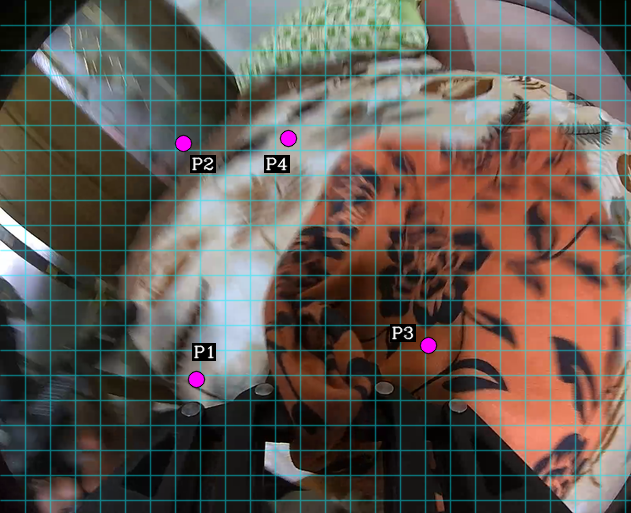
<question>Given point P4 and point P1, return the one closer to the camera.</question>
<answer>point P1</answer>
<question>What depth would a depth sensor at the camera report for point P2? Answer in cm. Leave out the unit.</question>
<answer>73.2</answer>
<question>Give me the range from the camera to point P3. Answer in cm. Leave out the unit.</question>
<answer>10.0</answer>
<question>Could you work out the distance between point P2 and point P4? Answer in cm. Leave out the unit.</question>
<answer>68.7</answer>
